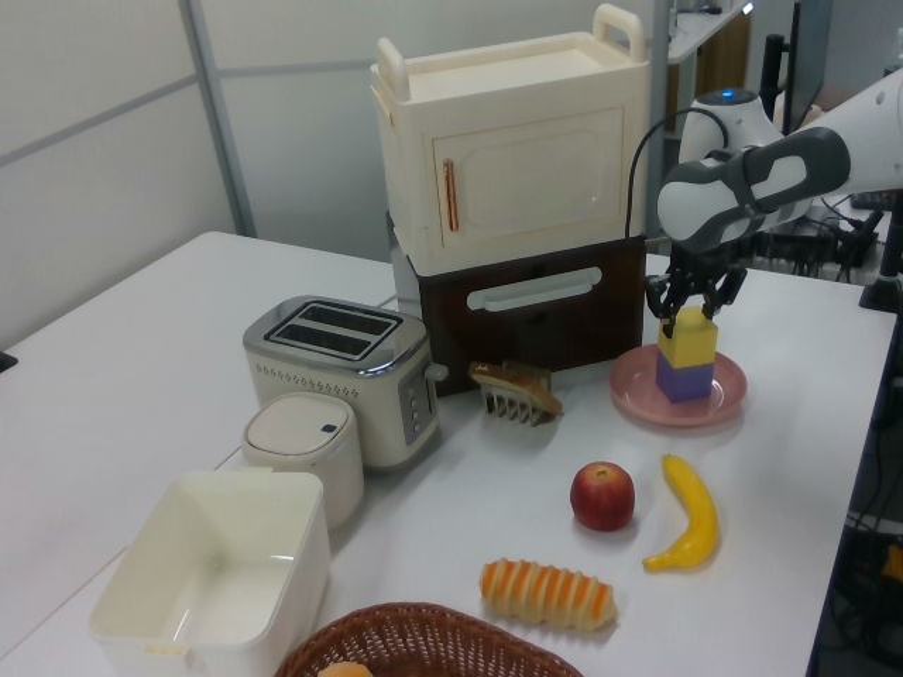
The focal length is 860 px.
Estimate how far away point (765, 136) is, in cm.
97.1
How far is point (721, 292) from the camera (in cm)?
121.3
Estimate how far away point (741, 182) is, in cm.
86.6
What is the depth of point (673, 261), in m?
1.15
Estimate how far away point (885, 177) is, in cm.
76.8
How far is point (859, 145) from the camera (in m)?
0.77
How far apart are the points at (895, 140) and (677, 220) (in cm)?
25.1
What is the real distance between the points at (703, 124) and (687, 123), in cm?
2.9
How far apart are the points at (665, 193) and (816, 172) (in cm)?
19.5
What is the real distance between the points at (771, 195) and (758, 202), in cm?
1.8
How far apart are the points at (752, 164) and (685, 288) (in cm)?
33.2
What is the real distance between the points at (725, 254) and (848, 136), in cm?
35.7
